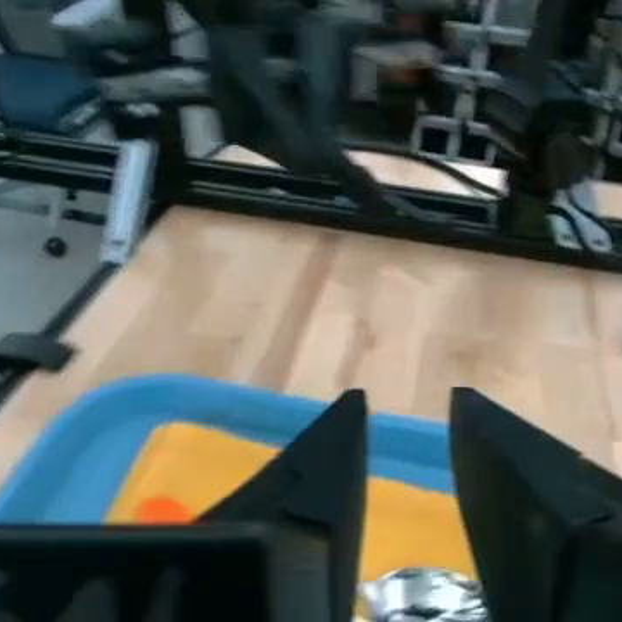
To drop the yellow napkin at column 194, row 463 out of the shot soonest, which way should the camera pan, left or right? -> right
If the yellow napkin at column 194, row 463 must end up exactly halfway across the photo, which way does it travel, right or left? -> right
